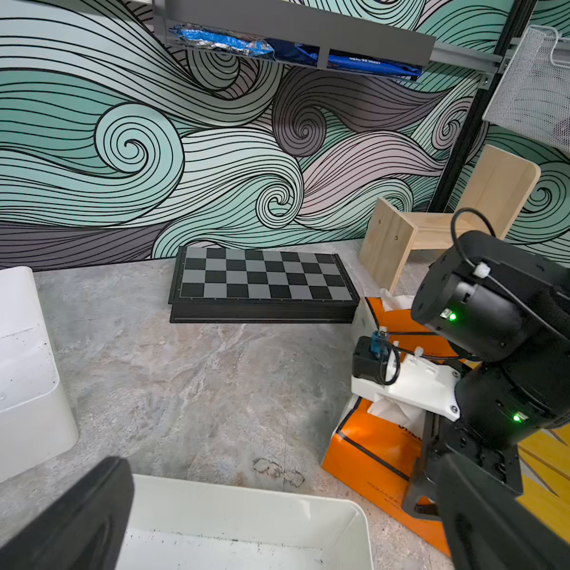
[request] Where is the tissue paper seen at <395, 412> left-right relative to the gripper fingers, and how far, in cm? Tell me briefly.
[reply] Should be 10.9 centimeters right.
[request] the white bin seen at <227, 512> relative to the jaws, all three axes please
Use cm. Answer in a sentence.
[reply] 4.6 centimeters left, 18.6 centimeters down and 9.7 centimeters forward to get there.
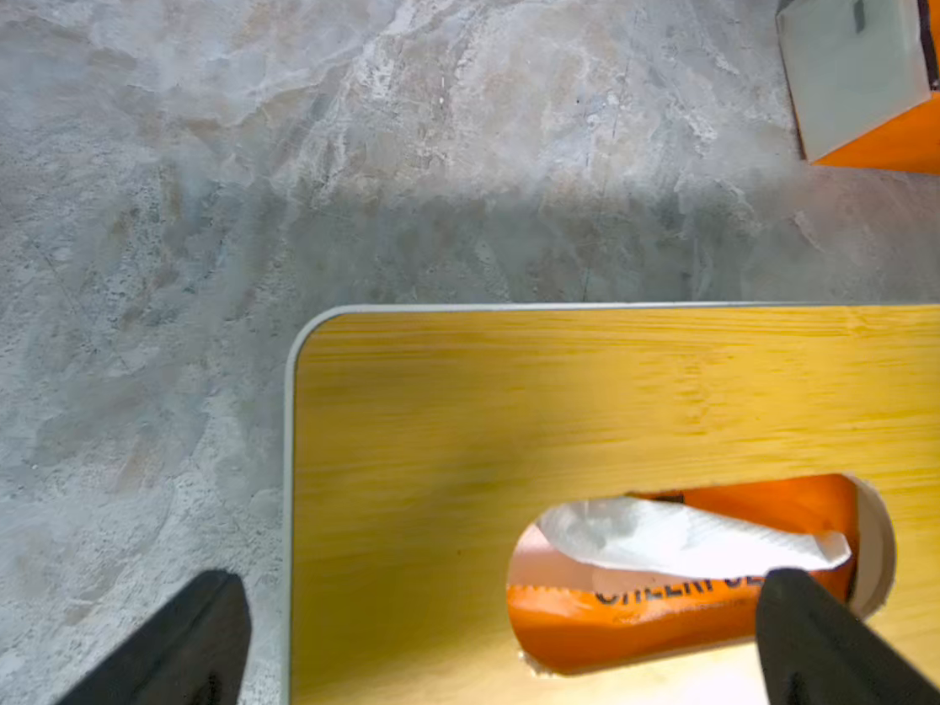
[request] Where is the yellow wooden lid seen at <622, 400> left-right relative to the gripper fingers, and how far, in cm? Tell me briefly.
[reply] Should be 3.4 centimeters right.
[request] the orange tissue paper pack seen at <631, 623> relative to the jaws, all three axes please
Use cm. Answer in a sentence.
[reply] 3.4 centimeters right, 5.6 centimeters down and 3.2 centimeters forward to get there.
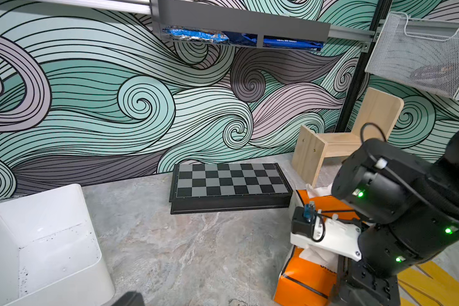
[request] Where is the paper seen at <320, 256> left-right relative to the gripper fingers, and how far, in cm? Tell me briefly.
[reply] Should be 11.7 centimeters right.
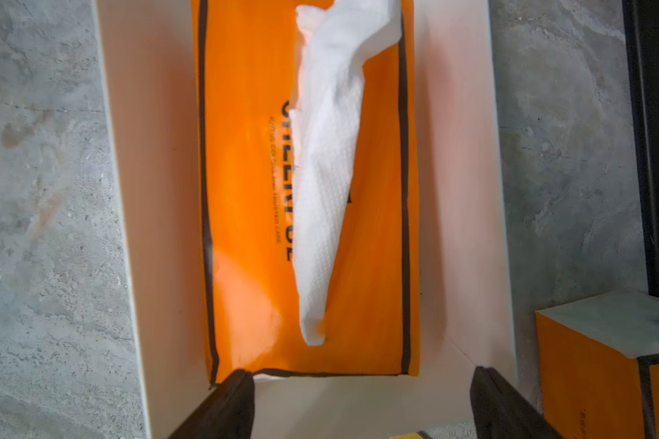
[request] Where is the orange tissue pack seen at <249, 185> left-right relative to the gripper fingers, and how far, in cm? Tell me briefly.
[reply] Should be 4.6 centimeters left.
